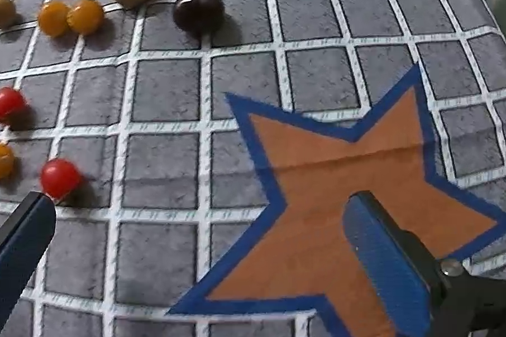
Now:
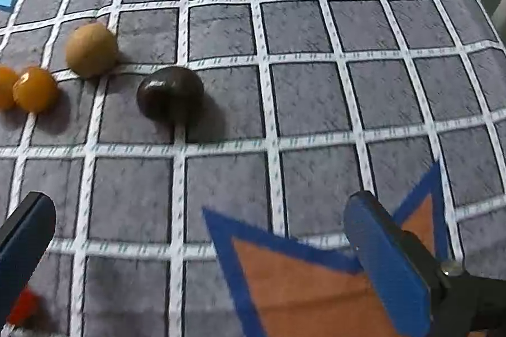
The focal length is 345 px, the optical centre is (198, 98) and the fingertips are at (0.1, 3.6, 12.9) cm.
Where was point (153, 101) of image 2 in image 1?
[186, 13]
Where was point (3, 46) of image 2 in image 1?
out of view
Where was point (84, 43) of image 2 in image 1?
out of view
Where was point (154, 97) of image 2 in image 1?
[187, 10]
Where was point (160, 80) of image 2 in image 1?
out of view
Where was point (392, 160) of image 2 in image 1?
[378, 60]
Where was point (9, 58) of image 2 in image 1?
[58, 1]
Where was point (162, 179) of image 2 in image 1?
[192, 73]
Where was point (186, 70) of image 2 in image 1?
out of view
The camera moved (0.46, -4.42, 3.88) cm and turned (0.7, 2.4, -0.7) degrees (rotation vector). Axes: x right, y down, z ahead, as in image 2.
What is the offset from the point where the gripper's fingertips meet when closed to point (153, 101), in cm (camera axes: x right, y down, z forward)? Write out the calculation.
Same point in image 1: (186, 13)
Lens distortion: small
Corrected for the turn = (186, 13) rotated by (-0.7, -2.4, 0.7) degrees = (173, 17)
Parallax in y = 17 - 101 = -84 px
Pixels from centre = 17 - 98 = -81 px
Depth = (focal length * move down - pixels from centre * move ahead) / parallax = (345 * (-4.42) - (-81) * 3.88) / (-84) = (-1524.9 - (-314.28)) / (-84) = -1210.62 / (-84) = 14.4 cm
Right of the camera = (x - centre x) * depth / focal length = (153 - 198) * 14.4 / 345 = -1.9 cm
Down from the camera = (y - centre y) * depth / focal length = (101 - 98) * 14.4 / 345 = 0.1 cm
From the fingertips = (right, down, depth) - fingertips = (-1.9, 0.1, 14.4) - (0.1, 3.6, 12.9) = (-2.0, -3.5, 1.5) cm
If I closed now, would that point be between the fingertips? no
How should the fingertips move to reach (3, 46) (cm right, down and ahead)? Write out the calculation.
Same point in image 1: out of view, so can't triangulate
Estimated depth ~ 19.0 cm
Right of the camera ~ -12.2 cm
Down from the camera ~ -3.3 cm
From the fingertips = (right, down, depth) - fingertips = (-12.2, -3.3, 19.0) - (0.1, 3.6, 12.9) = (-12.3, -6.9, 6.1) cm
If I closed now, would that point be between the fingertips? no
